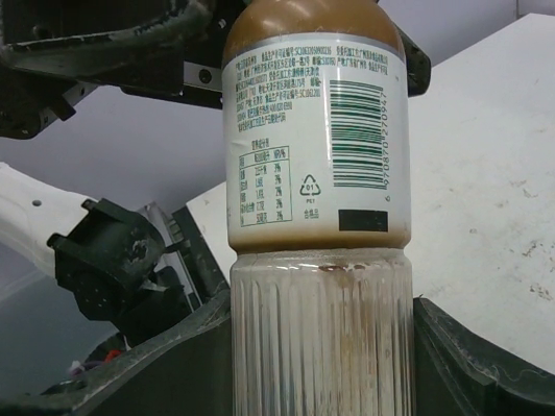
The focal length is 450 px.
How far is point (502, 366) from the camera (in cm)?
8.5
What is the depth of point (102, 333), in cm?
51.9
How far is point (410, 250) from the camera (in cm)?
47.1
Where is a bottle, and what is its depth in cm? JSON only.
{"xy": [314, 57], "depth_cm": 10.5}
